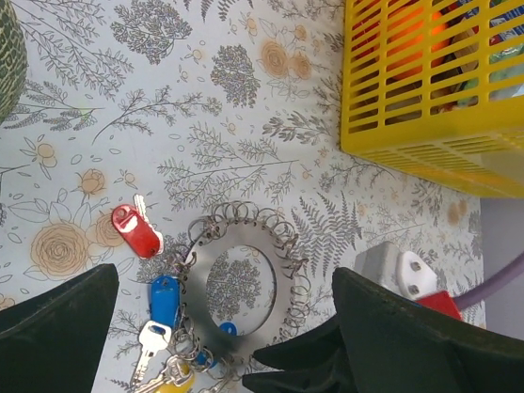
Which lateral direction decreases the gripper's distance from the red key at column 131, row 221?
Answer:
left
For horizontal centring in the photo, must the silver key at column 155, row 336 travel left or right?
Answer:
right
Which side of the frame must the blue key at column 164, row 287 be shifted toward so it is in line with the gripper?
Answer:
right
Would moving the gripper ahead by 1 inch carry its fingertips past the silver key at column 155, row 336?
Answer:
nope
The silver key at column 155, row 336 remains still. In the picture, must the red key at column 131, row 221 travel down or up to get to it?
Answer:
down
